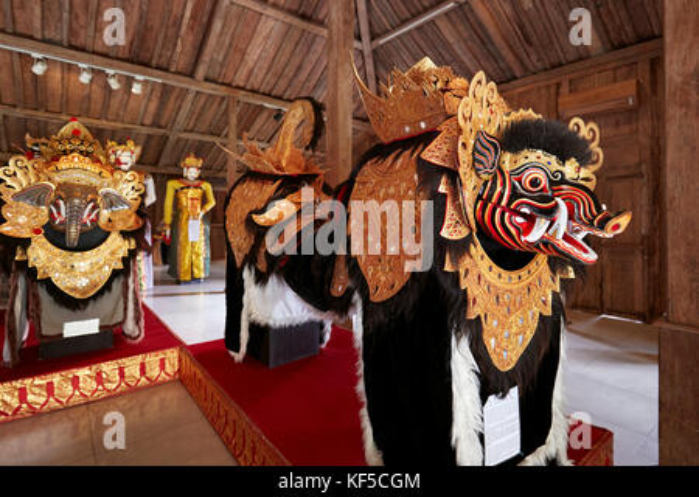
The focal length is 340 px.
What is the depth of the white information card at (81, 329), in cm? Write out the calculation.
Edges: (62, 330), (99, 326)
Real size: about 26.1 cm
Size in the image = sqrt((99 - 62)^2 + (330 - 326)^2) = 37 px
Depth = focal length * real size / size in the image = 340 * 26.1 / 37 = 239.8 cm
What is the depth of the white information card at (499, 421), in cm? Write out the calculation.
Edges: (495, 395), (497, 465)
Real size: about 22.3 cm
Size in the image = sqrt((497 - 495)^2 + (465 - 395)^2) = 70 px
Depth = focal length * real size / size in the image = 340 * 22.3 / 70 = 108.3 cm
